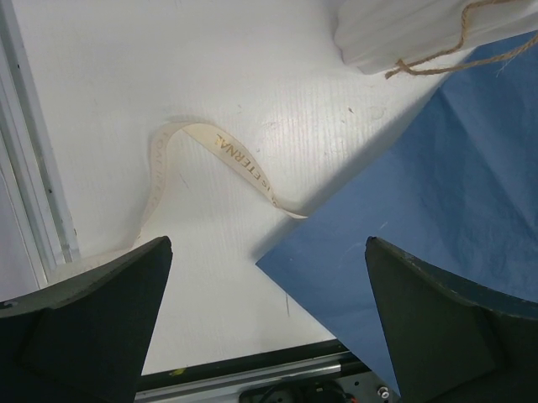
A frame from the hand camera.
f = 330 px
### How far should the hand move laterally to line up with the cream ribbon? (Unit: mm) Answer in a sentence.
The left-right offset of the cream ribbon with respect to the end effector is 51mm left.

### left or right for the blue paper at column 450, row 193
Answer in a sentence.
To grasp the blue paper, the jaws have to slide right.

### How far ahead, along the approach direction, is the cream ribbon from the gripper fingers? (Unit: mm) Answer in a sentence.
For the fingertips to be even with the cream ribbon, the arm must advance 171mm.

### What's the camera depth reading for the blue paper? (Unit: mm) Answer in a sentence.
From the viewpoint of this photo, the blue paper is 373mm away.

